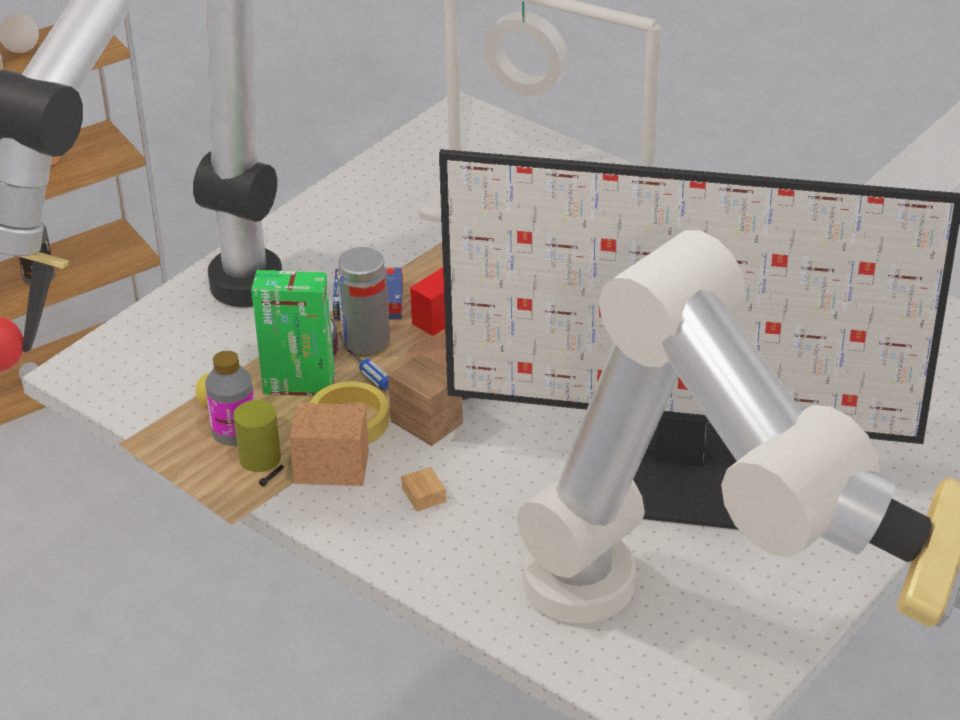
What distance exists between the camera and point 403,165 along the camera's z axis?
2836 mm

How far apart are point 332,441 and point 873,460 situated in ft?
2.526

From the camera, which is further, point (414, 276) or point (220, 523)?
point (220, 523)

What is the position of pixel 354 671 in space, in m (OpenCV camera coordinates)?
(-0.201, 0.499, 3.210)

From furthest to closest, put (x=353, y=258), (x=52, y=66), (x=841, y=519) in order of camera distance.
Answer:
(x=353, y=258), (x=52, y=66), (x=841, y=519)

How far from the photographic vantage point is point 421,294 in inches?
98.66

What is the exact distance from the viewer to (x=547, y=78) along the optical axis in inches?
102.15

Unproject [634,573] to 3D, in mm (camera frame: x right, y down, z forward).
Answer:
(167, 230, 2161)

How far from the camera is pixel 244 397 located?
2342 millimetres

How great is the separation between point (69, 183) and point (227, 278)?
102.4 centimetres

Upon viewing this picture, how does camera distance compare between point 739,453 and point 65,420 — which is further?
point 65,420

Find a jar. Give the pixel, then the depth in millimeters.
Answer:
(363, 300), 2445 millimeters

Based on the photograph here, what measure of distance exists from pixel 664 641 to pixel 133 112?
107.13 inches

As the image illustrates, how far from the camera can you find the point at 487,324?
223.4cm

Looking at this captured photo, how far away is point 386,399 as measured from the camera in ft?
7.883

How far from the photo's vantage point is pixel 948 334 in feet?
8.267

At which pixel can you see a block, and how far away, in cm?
[423,489], 228.5 cm

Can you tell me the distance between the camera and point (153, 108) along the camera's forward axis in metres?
4.529

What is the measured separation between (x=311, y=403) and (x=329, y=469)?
0.080 m
